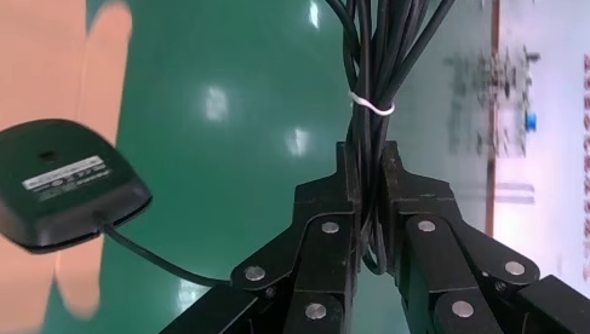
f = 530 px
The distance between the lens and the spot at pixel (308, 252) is 10.8 cm.
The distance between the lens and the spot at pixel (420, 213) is 11.9 cm.
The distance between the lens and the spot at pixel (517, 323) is 9.4 cm.
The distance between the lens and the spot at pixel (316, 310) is 9.1 cm.
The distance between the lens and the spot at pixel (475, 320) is 8.4 cm.
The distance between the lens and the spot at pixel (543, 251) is 340.4 cm.
